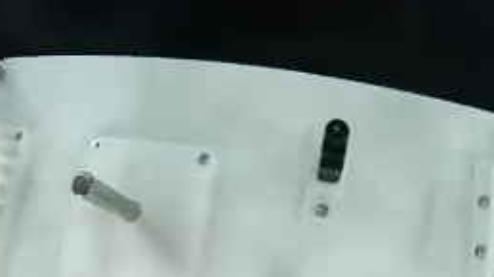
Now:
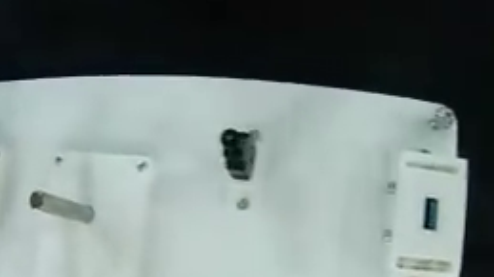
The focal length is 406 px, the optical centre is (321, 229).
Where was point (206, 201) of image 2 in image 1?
[278, 204]
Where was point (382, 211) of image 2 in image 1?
[469, 225]
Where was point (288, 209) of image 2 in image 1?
[371, 218]
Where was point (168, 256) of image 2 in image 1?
[230, 265]
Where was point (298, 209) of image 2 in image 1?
[381, 219]
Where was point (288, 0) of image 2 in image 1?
[362, 0]
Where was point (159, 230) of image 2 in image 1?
[219, 234]
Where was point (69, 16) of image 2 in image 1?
out of view
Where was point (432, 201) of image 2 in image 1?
out of view
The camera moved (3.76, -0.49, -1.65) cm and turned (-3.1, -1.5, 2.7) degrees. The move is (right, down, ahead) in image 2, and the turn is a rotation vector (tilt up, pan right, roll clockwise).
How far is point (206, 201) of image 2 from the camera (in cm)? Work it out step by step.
Same point in image 1: (278, 204)
Lens distortion: small
Without the rotation = (278, 204) rotated by (3.1, 1.5, -2.7) degrees = (287, 184)
Shift in x = 287 - 206 = 81 px
Pixels from centre = 287 - 321 = -34 px
Depth = (focal length × move right - pixels from centre × move ahead) / shift = (406 × 3.76 - (-34) × (-1.65)) / 81 = (1526.56 - 56.1) / 81 = 1470.46 / 81 = 18.2 cm
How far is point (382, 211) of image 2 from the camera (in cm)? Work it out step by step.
Same point in image 1: (469, 225)
Lens distortion: too large to triangulate
Depth ≈ 17.5 cm
